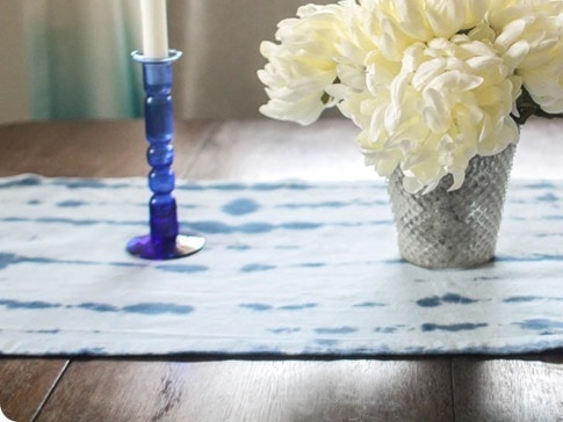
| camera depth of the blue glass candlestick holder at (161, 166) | 1.60 m |
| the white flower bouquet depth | 1.41 m |
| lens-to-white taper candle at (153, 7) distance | 1.55 m |
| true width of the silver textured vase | 0.12 m |
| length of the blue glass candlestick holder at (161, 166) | 0.20 m |
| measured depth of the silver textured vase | 1.54 m |
